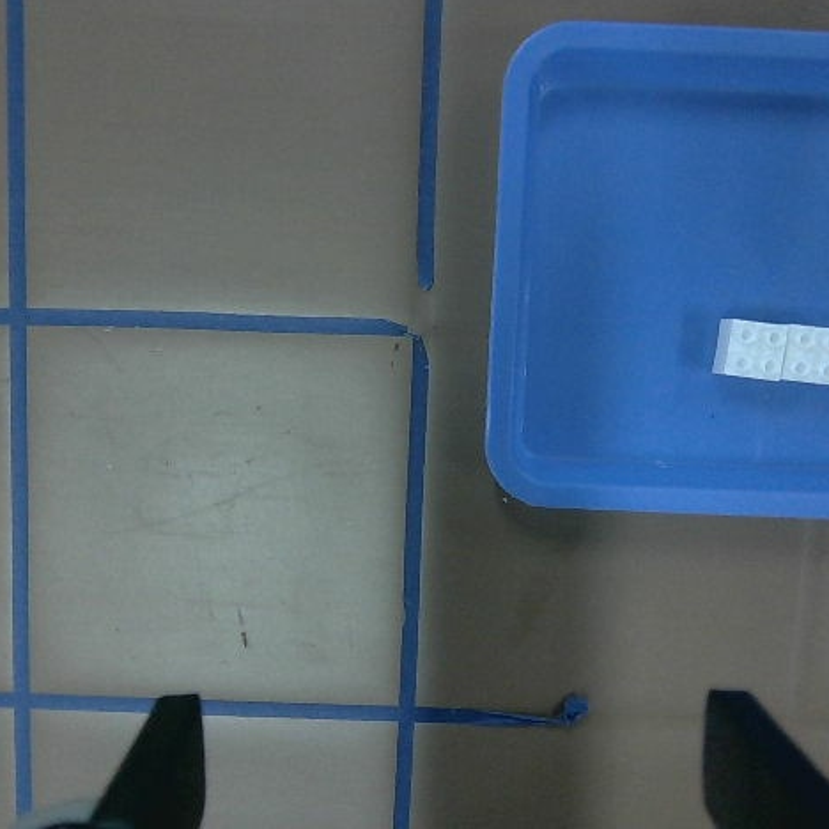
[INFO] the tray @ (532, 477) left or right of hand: right
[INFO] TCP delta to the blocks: 207 millimeters right, 56 millimeters up and 312 millimeters forward
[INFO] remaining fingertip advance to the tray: 306 millimeters
